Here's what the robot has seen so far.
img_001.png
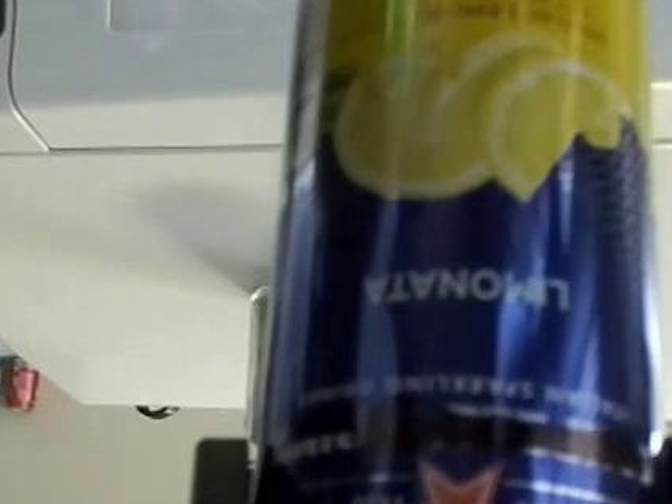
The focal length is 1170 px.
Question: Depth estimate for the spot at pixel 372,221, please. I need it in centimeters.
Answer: About 15.1 cm.

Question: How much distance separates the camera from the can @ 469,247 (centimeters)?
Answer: About 14.6 cm.

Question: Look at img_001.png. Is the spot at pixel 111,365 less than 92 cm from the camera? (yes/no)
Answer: Yes.

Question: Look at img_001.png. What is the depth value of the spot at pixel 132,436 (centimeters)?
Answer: About 247.1 cm.

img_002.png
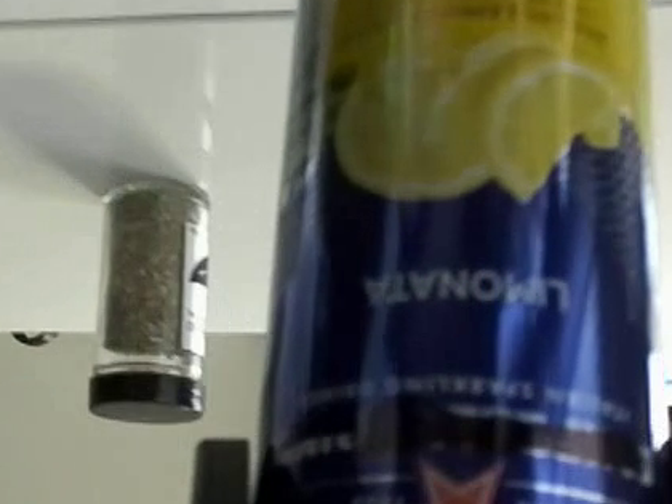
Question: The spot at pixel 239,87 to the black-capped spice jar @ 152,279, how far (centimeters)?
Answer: About 9.2 cm.

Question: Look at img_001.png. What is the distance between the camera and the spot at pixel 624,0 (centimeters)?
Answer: About 16.9 cm.

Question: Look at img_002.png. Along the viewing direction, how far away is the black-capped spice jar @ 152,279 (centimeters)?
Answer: About 43.9 cm.

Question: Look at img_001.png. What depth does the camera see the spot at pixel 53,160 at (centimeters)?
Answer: About 37.7 cm.

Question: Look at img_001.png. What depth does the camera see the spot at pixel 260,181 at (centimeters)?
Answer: About 38.6 cm.

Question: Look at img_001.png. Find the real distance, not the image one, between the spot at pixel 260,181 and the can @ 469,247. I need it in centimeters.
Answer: About 24.4 cm.

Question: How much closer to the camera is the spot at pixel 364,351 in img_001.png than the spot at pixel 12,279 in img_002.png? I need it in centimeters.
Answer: 43.4 cm.

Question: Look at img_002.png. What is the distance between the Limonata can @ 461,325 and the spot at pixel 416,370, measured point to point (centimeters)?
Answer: About 0.8 cm.

